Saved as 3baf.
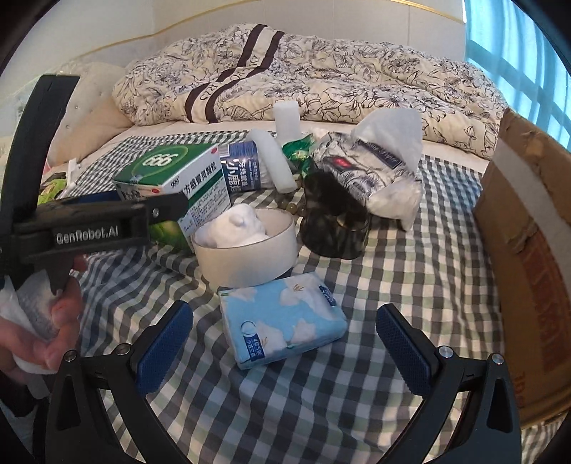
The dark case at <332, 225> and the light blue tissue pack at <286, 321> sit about 83 millimeters from each other.
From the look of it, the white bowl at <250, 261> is 138 millimeters from the camera.
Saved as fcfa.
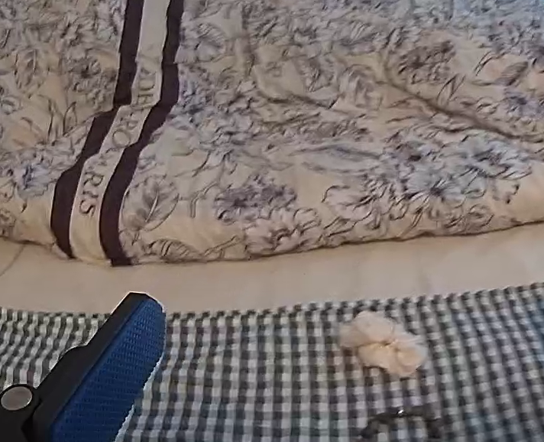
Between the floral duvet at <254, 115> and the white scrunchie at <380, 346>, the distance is 516 millimeters.
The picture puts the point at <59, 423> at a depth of 74 millimeters.
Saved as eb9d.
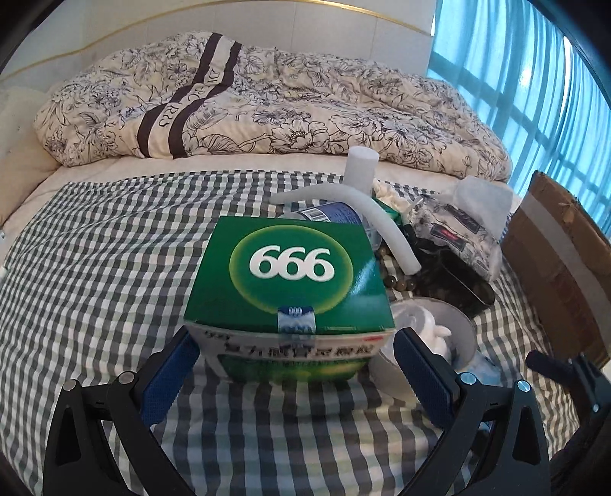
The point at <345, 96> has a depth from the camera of 581 millimeters.
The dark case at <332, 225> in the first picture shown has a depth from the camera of 171 millimeters.
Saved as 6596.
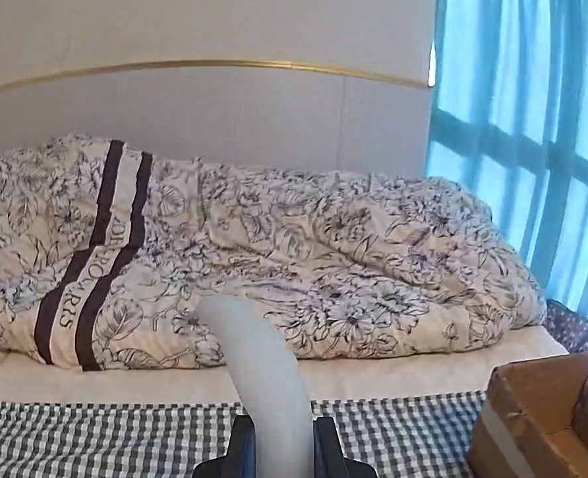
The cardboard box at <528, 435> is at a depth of 330 millimeters.
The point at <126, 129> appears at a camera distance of 1283 millimeters.
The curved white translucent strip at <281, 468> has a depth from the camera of 99 millimeters.
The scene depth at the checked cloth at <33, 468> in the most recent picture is 375 millimeters.
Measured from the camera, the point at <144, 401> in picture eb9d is 53 millimeters away.
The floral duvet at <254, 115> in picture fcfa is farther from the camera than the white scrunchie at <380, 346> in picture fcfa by 370 millimeters.
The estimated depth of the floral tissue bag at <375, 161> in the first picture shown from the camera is 206 millimeters.
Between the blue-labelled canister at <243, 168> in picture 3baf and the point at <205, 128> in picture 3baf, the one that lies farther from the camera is the point at <205, 128> in picture 3baf.
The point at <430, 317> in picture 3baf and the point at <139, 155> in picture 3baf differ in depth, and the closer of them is the point at <430, 317> in picture 3baf.
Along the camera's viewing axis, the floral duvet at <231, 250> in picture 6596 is 915 millimeters out.
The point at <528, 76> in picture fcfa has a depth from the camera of 731 millimeters.
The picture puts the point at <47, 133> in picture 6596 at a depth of 1233 millimeters.
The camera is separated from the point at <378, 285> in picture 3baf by 167 millimeters.
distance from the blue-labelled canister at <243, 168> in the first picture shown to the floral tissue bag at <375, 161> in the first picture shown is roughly 141 millimeters
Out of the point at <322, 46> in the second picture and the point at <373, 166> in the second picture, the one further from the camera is the point at <322, 46> in the second picture.
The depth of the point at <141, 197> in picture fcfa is 684 millimeters.
